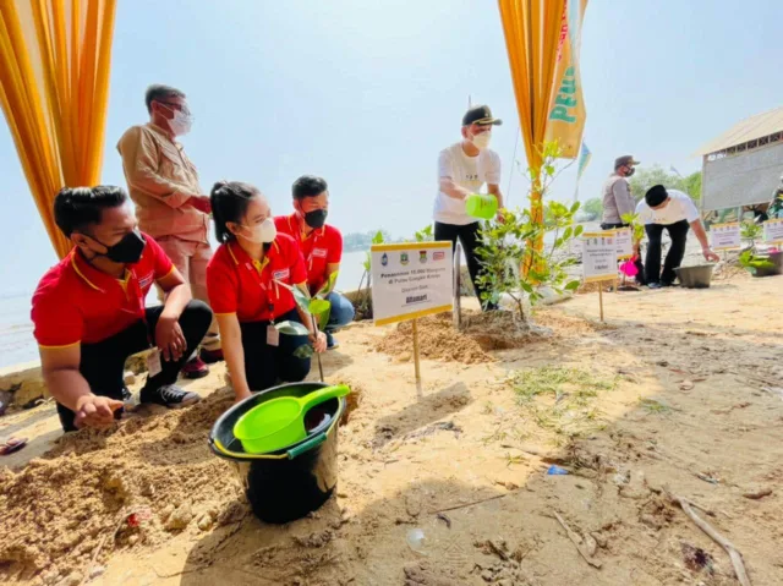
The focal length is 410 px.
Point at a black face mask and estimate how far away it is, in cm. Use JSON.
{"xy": [125, 248], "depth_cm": 134.3}
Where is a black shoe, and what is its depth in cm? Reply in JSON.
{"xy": [170, 396], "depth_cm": 159.8}
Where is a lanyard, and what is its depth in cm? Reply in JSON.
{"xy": [138, 300], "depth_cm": 152.0}
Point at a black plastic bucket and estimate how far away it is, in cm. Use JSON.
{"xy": [288, 465], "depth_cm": 85.8}
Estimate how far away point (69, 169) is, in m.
1.911
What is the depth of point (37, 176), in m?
1.856
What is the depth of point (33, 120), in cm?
182.6
